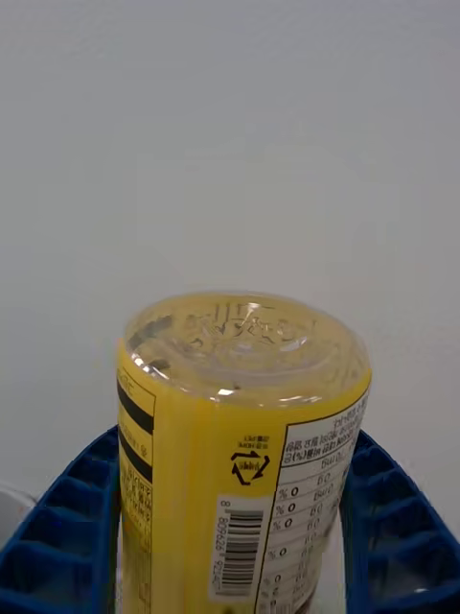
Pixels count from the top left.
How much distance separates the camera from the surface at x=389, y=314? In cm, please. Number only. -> 21.2
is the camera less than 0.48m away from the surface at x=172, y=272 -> yep
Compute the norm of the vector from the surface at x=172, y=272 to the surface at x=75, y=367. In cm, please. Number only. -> 10.6
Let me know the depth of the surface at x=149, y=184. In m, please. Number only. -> 0.233
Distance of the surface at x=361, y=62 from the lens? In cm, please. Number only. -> 18.9
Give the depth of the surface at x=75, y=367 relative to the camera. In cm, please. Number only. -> 27.5
